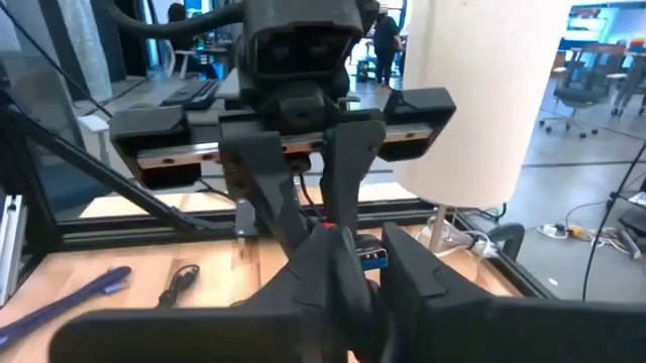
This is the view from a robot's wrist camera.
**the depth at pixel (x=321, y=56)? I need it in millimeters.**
approximately 167 millimeters

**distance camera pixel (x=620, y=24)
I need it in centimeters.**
approximately 412.8 centimeters

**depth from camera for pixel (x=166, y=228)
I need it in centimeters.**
approximately 57.5 centimeters

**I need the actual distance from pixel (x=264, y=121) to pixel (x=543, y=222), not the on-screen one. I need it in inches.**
approximately 108.6 inches

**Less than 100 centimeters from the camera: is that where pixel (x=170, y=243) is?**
yes

